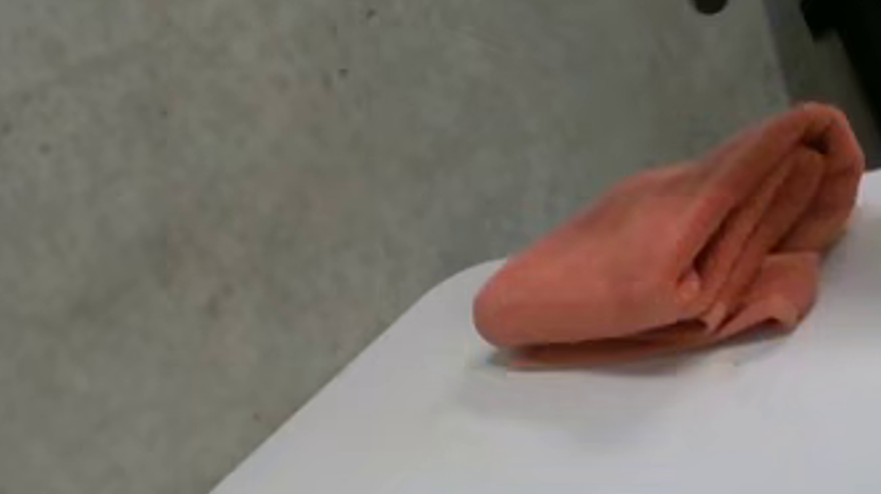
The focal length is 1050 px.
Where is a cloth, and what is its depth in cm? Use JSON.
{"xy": [680, 248], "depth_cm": 54.7}
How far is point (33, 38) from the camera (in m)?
0.702
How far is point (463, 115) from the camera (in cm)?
103.3
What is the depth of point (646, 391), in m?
0.567
